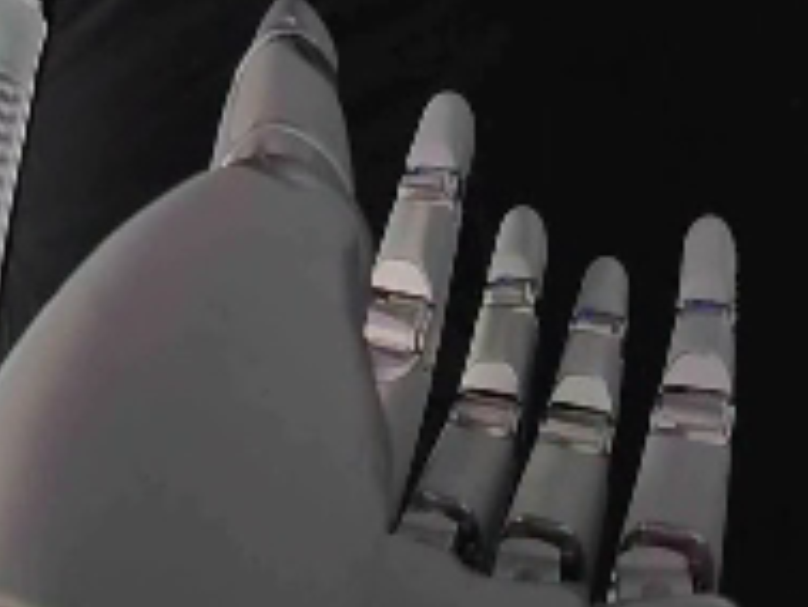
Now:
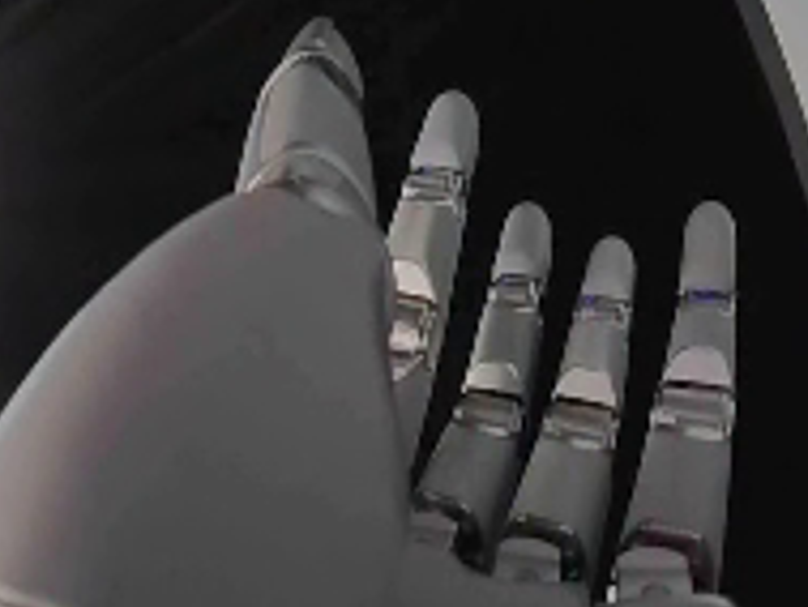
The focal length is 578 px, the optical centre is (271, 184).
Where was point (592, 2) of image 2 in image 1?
[659, 14]
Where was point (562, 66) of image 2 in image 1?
[630, 82]
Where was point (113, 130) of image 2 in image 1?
[170, 155]
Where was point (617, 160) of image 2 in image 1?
[690, 180]
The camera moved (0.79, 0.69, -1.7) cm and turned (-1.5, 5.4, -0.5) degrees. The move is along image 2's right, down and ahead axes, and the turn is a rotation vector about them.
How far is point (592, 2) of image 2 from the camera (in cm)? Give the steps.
Match in image 1: (659, 14)
Lens distortion: too large to triangulate
Depth ≈ 61.1 cm
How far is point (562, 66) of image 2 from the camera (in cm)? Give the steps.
Match in image 1: (630, 82)
Lens distortion: too large to triangulate
Depth ≈ 62.1 cm
